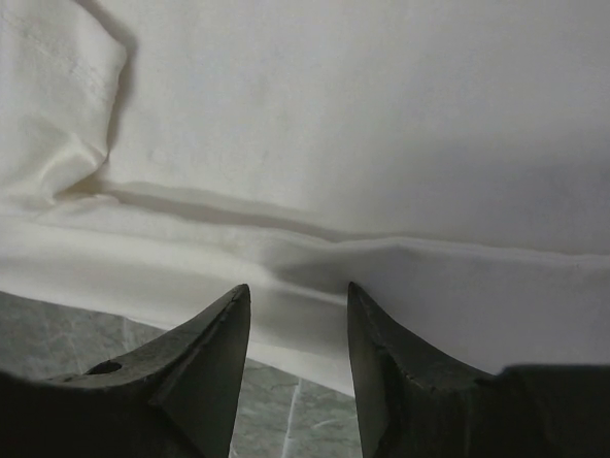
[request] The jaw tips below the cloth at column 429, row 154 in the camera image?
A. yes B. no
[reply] A
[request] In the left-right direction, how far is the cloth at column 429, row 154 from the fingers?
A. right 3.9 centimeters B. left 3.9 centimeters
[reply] A
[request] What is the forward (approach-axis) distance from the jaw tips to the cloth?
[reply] 1.4 centimeters
